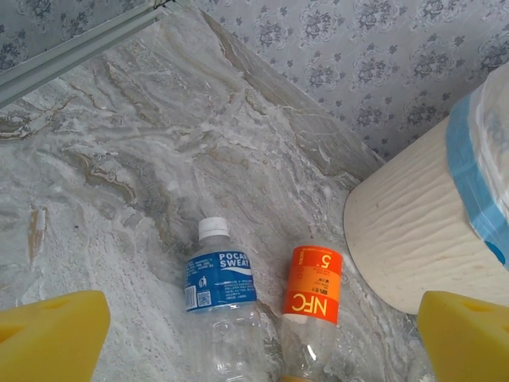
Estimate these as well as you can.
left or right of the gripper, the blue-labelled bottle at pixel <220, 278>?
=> left
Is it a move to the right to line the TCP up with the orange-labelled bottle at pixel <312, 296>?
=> yes
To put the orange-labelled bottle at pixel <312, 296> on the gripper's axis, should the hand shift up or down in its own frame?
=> down
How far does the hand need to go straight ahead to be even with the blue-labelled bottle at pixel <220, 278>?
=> around 5.9 in
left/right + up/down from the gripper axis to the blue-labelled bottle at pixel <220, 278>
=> left by 1.4 in; down by 4.7 in
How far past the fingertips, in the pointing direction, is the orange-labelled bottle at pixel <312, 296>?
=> around 6.9 in
